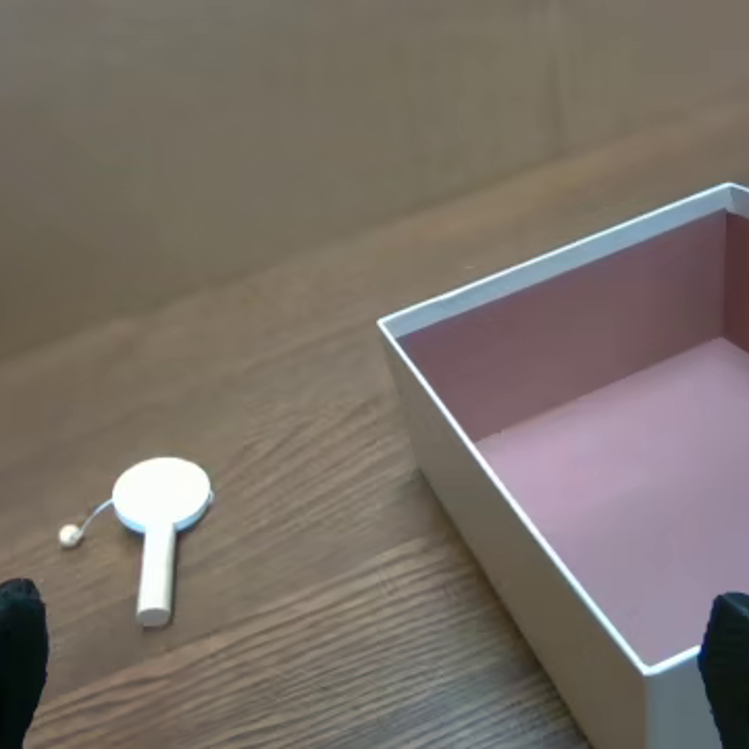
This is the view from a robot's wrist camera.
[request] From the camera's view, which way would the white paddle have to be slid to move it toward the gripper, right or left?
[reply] right
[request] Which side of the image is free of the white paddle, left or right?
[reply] right
